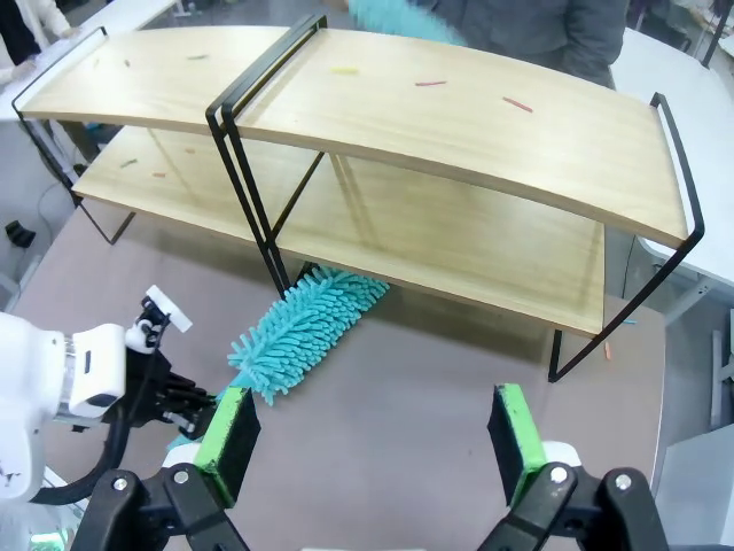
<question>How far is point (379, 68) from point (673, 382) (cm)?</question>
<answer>The distance is about 143 cm.</answer>
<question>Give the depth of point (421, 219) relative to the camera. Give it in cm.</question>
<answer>Point (421, 219) sits about 50 cm away.</answer>
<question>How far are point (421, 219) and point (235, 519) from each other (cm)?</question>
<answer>That's roughly 46 cm.</answer>
